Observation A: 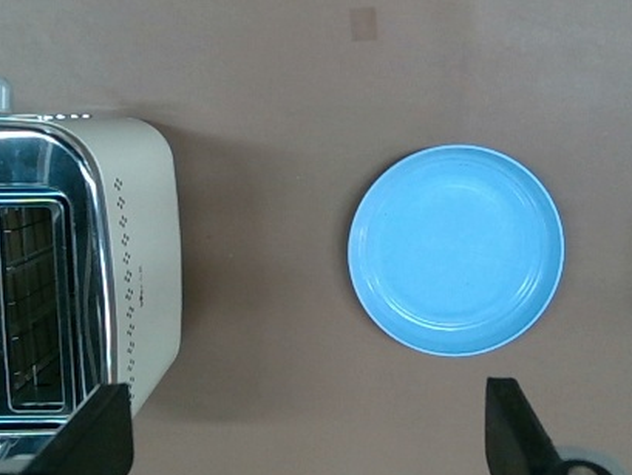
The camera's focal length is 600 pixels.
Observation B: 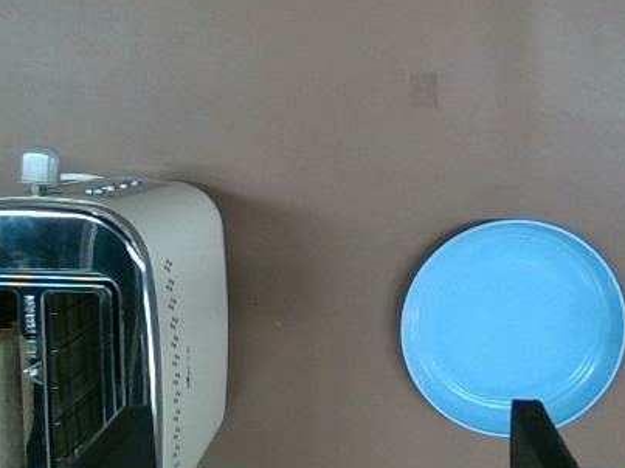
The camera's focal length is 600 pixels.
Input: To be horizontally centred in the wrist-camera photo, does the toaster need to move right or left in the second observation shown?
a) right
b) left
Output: a
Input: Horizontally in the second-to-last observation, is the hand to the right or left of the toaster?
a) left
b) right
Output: b
